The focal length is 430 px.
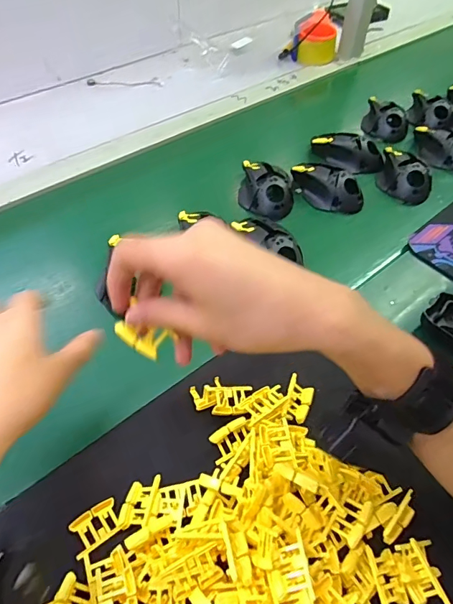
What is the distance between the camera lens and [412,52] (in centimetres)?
101.1

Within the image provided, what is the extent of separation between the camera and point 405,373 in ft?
0.853

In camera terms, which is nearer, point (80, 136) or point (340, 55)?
point (80, 136)

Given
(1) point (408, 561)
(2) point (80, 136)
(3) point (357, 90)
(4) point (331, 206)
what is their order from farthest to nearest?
(3) point (357, 90), (2) point (80, 136), (4) point (331, 206), (1) point (408, 561)

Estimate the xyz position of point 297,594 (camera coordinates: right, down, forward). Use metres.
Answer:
(0.047, 0.195, 0.282)

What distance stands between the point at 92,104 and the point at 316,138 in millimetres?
427

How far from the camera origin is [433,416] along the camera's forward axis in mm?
262

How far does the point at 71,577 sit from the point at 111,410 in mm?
156

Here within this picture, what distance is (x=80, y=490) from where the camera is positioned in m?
0.399

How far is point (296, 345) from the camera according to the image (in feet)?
0.838

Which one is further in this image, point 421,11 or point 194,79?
point 421,11

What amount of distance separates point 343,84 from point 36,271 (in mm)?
768

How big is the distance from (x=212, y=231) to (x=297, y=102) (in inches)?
33.61

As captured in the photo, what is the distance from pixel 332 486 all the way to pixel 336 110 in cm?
89.0

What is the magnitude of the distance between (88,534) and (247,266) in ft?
0.796

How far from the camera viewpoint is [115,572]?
309 millimetres

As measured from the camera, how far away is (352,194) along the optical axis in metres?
0.590

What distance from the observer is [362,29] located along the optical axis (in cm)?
86.4

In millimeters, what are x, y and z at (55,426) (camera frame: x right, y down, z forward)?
(-162, 118, 404)

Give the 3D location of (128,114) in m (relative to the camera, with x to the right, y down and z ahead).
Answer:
(-0.183, -0.348, 0.800)

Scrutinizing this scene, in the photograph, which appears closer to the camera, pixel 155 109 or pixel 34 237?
pixel 34 237

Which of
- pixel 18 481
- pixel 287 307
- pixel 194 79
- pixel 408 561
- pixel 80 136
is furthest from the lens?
pixel 194 79

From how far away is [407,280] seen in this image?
1.686ft
